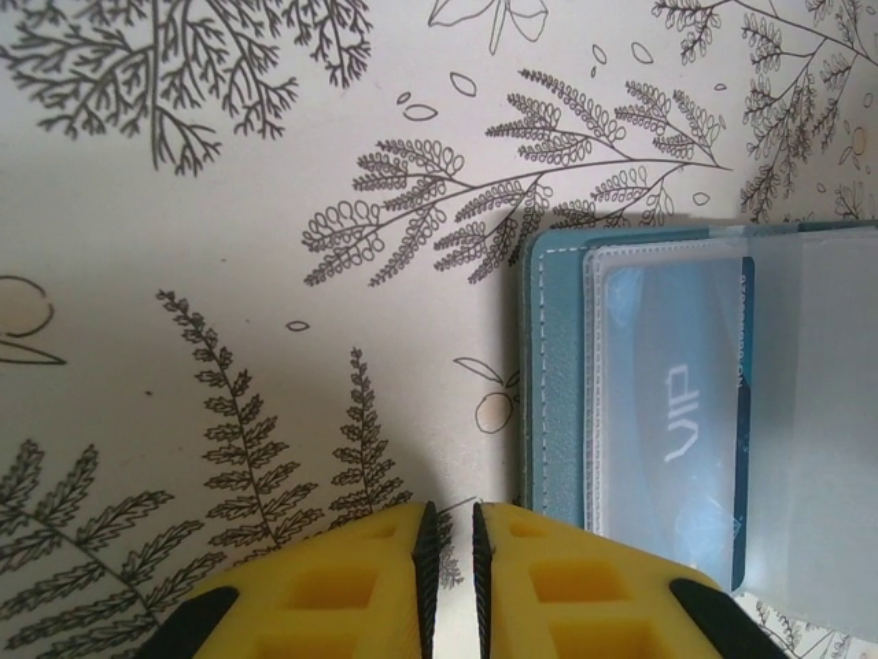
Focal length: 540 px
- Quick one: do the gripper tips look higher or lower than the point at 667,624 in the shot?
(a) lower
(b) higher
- b
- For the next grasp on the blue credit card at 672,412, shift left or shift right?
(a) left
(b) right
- b
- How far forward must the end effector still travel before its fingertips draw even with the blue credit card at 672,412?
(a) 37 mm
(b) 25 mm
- b
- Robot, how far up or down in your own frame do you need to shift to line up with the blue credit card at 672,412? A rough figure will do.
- 7 mm up
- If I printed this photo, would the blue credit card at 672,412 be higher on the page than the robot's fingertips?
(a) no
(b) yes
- b
